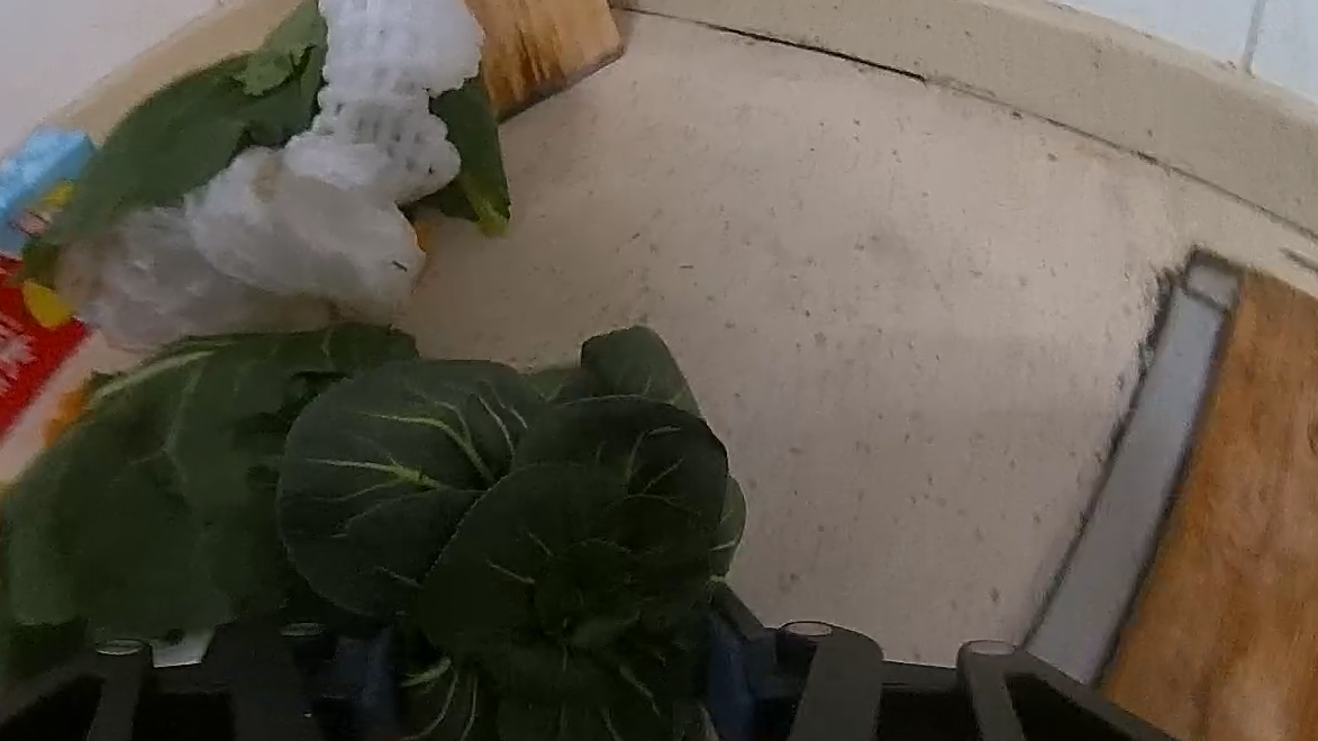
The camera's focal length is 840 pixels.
Is the strip of image to the left of the dark green leaf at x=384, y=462 wider than the strip to its right?
No
If the dark green leaf slid sideways at a constant speed, which way, left or right, would get it out of the photo sooner?
Left
